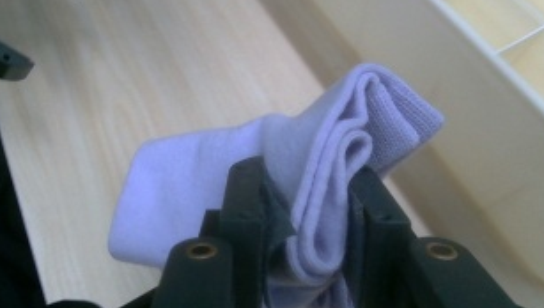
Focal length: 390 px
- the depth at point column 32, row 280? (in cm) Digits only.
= 27.9
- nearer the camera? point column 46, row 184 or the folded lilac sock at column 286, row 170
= folded lilac sock at column 286, row 170
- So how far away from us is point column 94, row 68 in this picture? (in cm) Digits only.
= 23.6
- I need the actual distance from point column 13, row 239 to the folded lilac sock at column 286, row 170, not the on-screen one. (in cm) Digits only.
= 29.8
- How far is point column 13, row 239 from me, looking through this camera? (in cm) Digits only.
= 29.4
